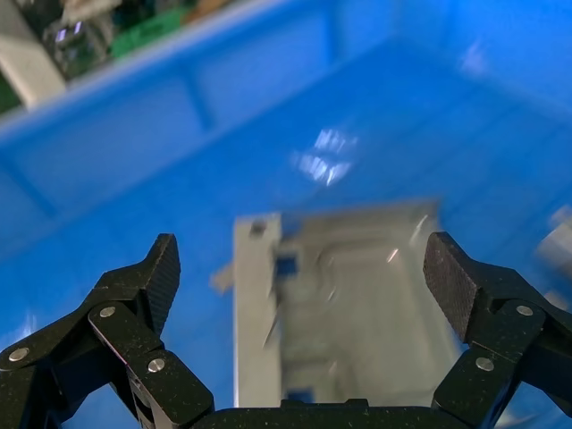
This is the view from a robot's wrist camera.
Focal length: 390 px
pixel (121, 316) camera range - 10.2 cm
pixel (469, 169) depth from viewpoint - 29.5 cm
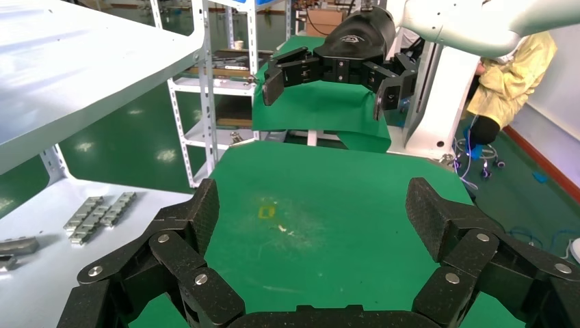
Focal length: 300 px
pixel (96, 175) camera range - 190.3 cm
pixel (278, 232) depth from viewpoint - 52.2 cm
